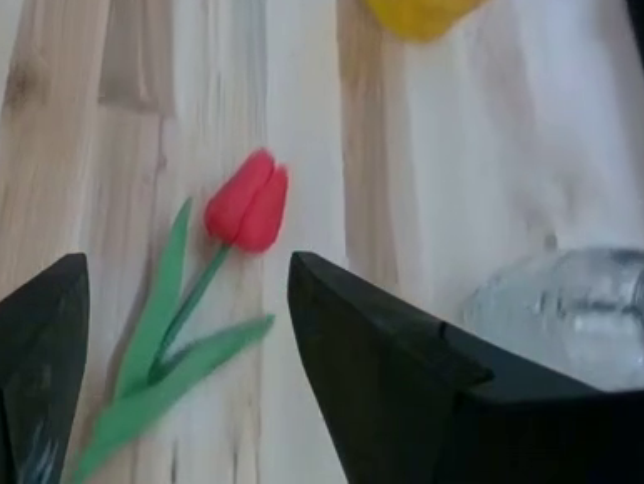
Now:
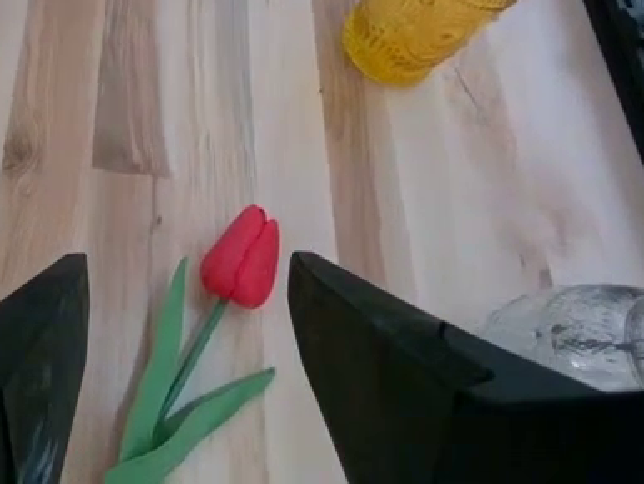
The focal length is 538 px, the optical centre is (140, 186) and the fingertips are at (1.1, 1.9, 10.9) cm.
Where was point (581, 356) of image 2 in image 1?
[586, 318]
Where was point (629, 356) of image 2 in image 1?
[637, 320]
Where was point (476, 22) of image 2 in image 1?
out of view
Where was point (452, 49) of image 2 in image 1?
[478, 1]
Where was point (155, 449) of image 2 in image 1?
[152, 386]
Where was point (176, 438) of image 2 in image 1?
[173, 377]
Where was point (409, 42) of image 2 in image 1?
out of view
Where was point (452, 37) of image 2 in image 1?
out of view
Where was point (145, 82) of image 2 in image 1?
[157, 17]
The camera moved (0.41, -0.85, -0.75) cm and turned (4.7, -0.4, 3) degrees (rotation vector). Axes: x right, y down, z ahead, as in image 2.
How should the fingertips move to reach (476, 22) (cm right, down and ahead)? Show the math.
Match in image 1: out of view, so can't triangulate
Depth by eye ≈ 27.8 cm
Right of the camera ≈ 17.6 cm
Down from the camera ≈ -8.6 cm
From the fingertips = (right, down, depth) - fingertips = (17.6, -8.6, 27.8) - (1.1, 1.9, 10.9) = (16.5, -10.5, 16.9) cm
Between the fingers? no
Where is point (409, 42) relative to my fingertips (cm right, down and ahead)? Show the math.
Match in image 1: out of view, so can't triangulate
Depth by eye ≈ 29.9 cm
Right of the camera ≈ 15.1 cm
Down from the camera ≈ -8.1 cm
From the fingertips = (right, down, depth) - fingertips = (15.1, -8.1, 29.9) - (1.1, 1.9, 10.9) = (14.0, -10.0, 19.0) cm
Between the fingers? no
